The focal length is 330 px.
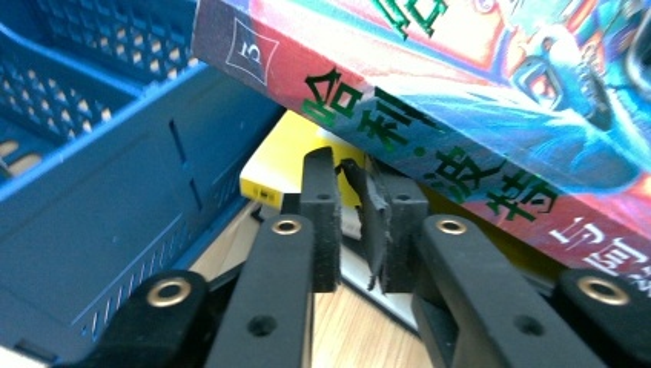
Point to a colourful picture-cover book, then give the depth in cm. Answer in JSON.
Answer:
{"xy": [429, 92], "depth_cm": 9.8}

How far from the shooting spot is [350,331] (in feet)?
0.525

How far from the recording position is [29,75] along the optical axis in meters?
0.167

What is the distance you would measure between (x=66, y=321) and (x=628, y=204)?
0.193 m

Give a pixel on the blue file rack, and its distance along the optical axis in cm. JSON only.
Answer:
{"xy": [115, 190], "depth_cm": 12.0}

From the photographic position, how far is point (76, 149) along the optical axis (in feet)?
0.330

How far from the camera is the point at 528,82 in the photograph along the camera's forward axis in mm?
105

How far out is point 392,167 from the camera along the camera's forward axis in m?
0.099

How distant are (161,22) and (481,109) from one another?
21.3 cm

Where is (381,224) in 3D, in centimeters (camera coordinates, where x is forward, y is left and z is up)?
(8.8, -1.5, -1.1)

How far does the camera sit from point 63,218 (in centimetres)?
10.6

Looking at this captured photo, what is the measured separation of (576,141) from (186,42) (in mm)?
221

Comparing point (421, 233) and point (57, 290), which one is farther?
point (57, 290)

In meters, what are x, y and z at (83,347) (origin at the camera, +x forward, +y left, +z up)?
(0.136, 0.099, -0.068)

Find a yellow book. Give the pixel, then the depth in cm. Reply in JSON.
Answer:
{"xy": [284, 164], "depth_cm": 15.5}

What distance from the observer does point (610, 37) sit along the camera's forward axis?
0.377ft

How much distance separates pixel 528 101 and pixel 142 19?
9.48 inches

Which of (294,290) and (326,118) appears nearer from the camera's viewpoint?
(294,290)

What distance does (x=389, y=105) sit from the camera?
0.098 m

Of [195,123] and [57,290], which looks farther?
[195,123]
